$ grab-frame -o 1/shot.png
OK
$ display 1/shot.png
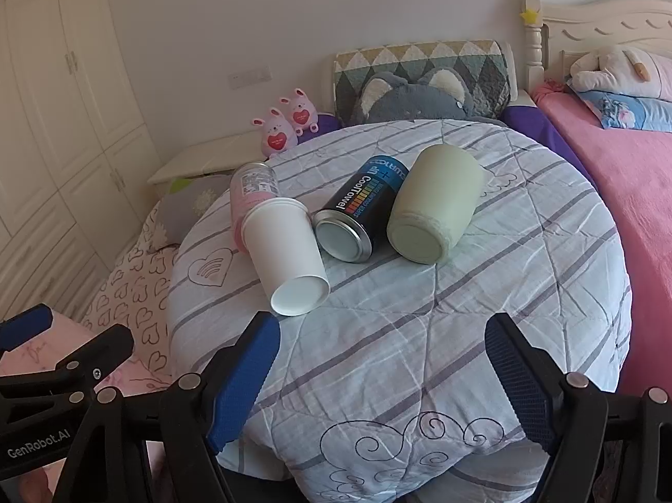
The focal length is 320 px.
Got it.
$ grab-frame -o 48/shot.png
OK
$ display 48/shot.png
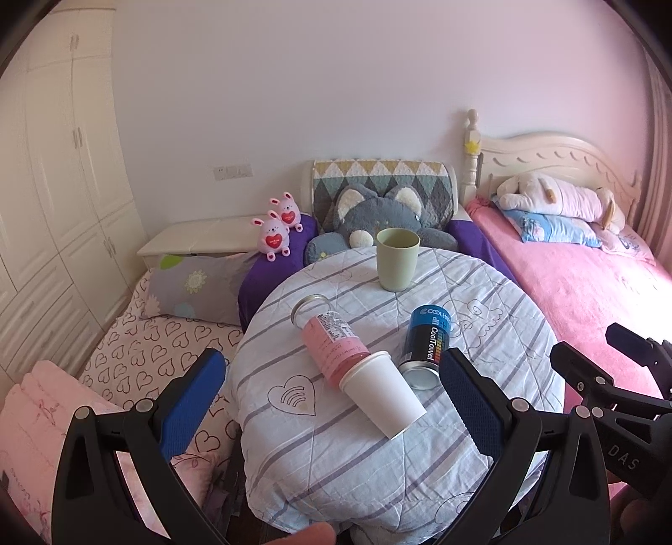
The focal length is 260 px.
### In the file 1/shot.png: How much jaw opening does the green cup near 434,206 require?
7.1 centimeters

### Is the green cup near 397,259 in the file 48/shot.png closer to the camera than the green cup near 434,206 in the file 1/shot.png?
Nope

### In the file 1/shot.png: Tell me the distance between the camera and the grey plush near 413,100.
98.4 centimeters

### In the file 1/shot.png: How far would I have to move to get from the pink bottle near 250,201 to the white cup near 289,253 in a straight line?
9.4 centimeters

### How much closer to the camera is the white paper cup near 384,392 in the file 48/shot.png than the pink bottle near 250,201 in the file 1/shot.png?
5.0 centimeters

